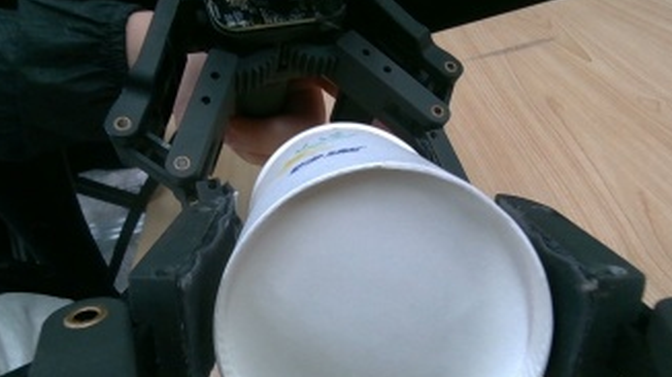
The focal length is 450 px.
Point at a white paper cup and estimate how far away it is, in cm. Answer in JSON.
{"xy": [384, 307], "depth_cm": 7.8}
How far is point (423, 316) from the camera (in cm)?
7.6
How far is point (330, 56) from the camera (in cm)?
15.9
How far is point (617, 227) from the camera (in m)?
0.263
